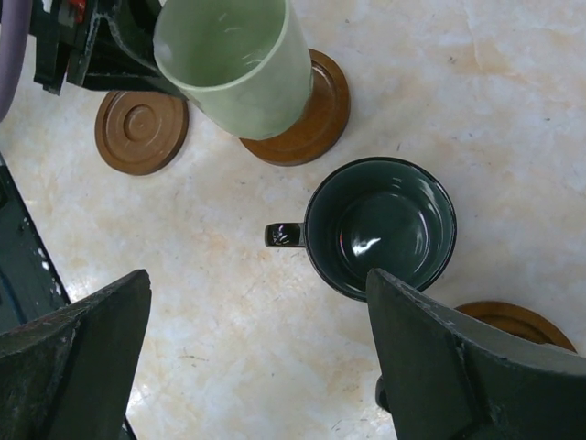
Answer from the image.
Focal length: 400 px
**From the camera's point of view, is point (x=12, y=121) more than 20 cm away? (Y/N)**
Y

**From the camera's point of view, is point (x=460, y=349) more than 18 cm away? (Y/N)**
N

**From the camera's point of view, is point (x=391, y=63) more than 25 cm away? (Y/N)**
Y

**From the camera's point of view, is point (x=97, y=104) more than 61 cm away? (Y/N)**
N

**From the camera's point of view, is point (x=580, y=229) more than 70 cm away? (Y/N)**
N

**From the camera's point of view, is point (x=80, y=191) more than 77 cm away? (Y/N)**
N

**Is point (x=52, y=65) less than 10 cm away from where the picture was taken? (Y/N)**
N

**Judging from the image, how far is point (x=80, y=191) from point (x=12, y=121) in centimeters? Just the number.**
14.6

